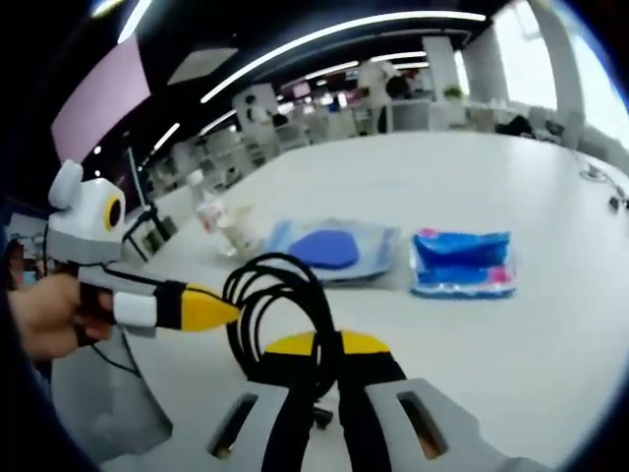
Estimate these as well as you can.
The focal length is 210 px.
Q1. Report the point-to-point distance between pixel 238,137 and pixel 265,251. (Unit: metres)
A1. 4.69 metres

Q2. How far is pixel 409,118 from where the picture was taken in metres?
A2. 1.47 metres

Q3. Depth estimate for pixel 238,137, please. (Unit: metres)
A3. 3.97 metres

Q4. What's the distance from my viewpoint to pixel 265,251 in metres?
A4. 0.33 metres

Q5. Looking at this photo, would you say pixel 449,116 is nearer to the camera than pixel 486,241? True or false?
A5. false

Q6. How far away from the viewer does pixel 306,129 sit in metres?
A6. 2.65 metres

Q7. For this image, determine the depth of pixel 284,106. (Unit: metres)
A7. 3.09 metres

